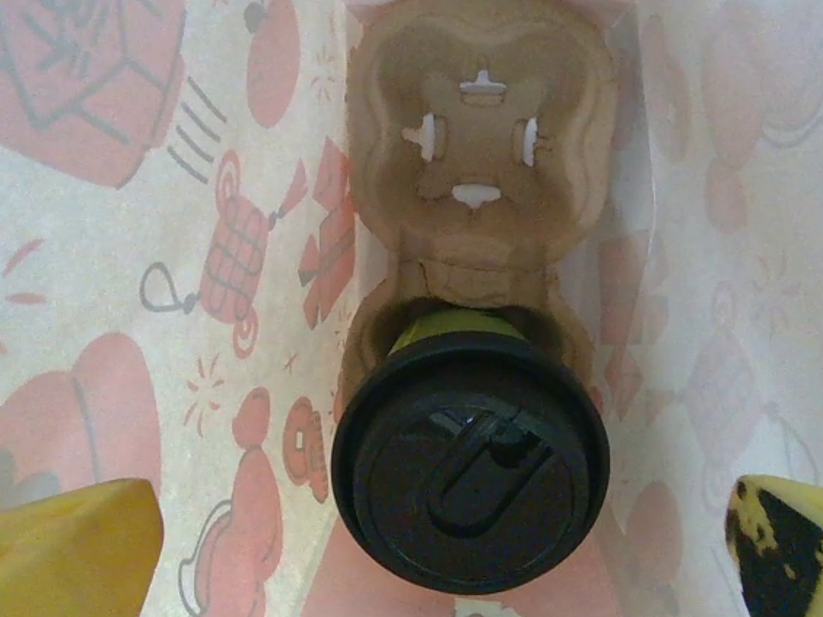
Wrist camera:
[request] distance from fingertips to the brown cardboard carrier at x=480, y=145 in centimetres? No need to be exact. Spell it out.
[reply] twenty-one centimetres
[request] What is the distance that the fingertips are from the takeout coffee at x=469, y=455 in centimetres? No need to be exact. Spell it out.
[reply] eight centimetres
